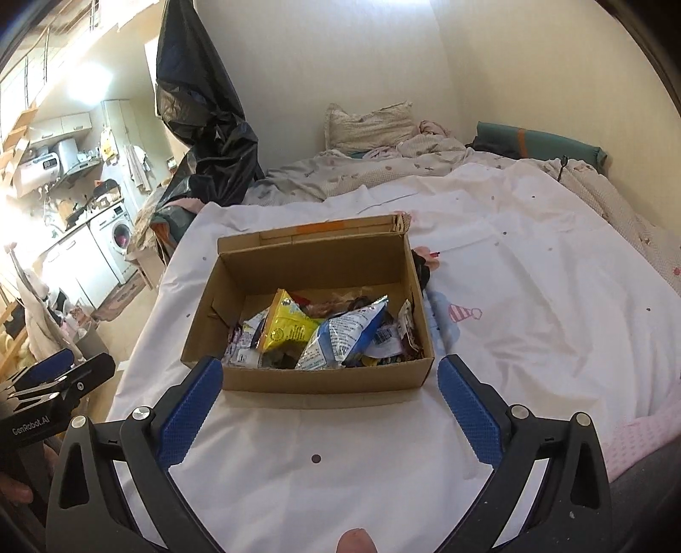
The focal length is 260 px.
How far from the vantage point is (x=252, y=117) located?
1406 millimetres

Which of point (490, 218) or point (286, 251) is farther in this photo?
point (490, 218)

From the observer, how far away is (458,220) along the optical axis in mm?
553

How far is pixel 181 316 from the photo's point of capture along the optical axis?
487 mm

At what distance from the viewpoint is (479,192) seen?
2.110 feet

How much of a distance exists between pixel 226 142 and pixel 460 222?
916 millimetres

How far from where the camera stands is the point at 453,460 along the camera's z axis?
0.196 metres

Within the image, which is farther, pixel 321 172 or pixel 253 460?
pixel 321 172

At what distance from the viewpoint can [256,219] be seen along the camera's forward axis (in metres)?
0.794

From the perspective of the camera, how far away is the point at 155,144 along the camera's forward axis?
2609 mm

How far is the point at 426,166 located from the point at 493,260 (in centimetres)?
67.4

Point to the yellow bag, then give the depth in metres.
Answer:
(287,328), 0.304 metres

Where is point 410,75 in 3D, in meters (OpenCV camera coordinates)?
(0.534, -1.382, 1.279)

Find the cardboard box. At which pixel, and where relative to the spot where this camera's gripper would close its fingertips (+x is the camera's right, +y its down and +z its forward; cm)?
(324, 379), offset (-0.7, 6.1, 12.5)

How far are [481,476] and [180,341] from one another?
20.17 inches

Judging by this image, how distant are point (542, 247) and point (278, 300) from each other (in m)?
0.502

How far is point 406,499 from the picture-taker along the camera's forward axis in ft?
0.579

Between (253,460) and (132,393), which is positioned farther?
(132,393)

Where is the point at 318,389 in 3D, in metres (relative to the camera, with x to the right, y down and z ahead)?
(-0.013, 0.122, 0.283)
